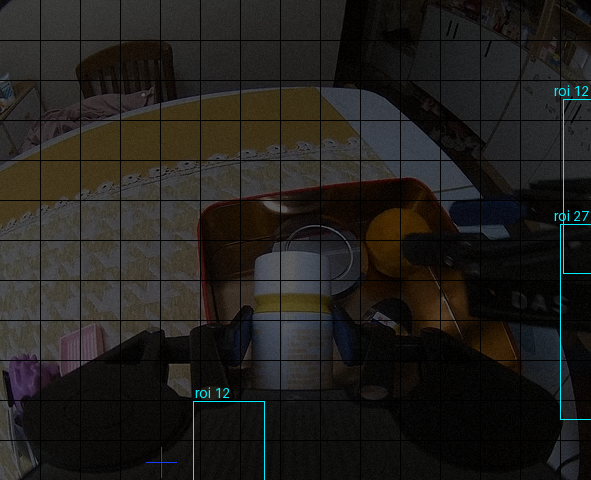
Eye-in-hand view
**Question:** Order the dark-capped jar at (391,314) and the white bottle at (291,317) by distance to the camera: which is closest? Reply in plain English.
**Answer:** The dark-capped jar at (391,314) and the white bottle at (291,317) differ in depth, and the closer of them is the white bottle.

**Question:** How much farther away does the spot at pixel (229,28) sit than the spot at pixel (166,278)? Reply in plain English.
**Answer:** Relative to the spot at pixel (166,278), the spot at pixel (229,28) is further back by 56.2 centimetres.

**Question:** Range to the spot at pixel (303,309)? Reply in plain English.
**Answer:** Along the camera's viewing axis, the spot at pixel (303,309) is 13.0 centimetres out.

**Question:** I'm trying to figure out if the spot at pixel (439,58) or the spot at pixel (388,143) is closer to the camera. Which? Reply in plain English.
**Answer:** Of the spot at pixel (439,58) and the spot at pixel (388,143), nearest the camera position is the spot at pixel (388,143).

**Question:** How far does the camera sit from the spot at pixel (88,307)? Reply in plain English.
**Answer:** The photo places the spot at pixel (88,307) at a depth of 19.0 centimetres.

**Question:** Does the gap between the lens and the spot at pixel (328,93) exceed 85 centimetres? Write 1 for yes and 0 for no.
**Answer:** 0

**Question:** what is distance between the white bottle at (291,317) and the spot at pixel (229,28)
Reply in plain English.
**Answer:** Measured in 3D, the distance from the white bottle at (291,317) to the spot at pixel (229,28) is 109.3 centimetres.

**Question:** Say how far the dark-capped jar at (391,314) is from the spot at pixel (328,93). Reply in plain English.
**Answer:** The actual distance between the dark-capped jar at (391,314) and the spot at pixel (328,93) is close to 38.6 centimetres.

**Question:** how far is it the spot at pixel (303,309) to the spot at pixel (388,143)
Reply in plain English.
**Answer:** The direct distance between the spot at pixel (303,309) and the spot at pixel (388,143) works out to 30.8 centimetres.

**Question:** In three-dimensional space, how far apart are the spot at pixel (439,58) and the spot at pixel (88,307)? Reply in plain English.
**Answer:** Measured in 3D, the distance from the spot at pixel (439,58) to the spot at pixel (88,307) is 248.5 centimetres.

